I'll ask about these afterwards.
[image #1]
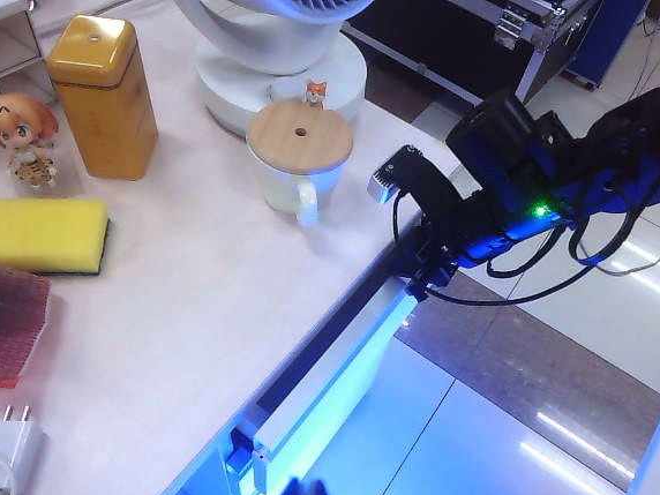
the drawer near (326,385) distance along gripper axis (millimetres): 292
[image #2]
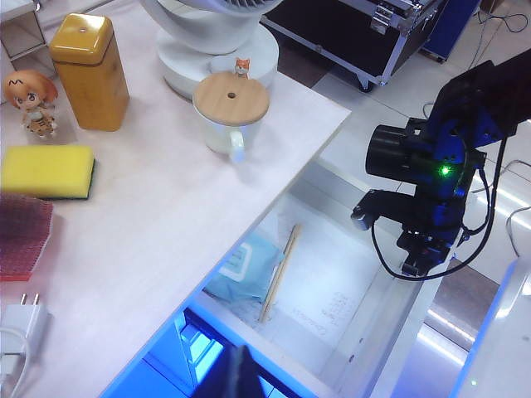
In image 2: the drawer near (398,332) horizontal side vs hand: right
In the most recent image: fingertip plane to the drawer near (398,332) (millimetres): 278
